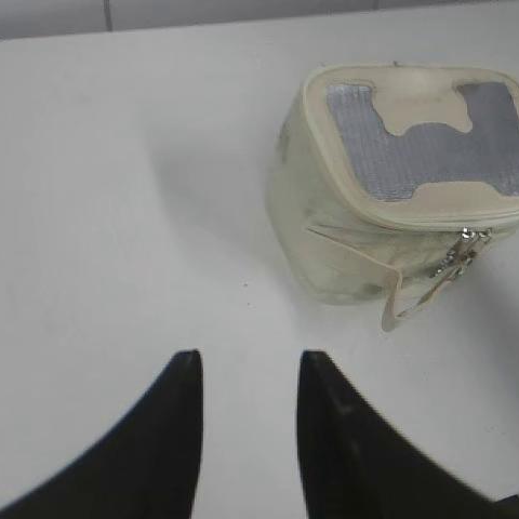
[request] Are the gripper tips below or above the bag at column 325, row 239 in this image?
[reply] below
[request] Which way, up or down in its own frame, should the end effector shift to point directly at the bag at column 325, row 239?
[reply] down
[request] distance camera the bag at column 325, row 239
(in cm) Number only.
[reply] 40.5
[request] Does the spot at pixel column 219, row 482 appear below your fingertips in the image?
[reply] yes
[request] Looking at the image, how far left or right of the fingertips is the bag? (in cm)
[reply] right: 6.2
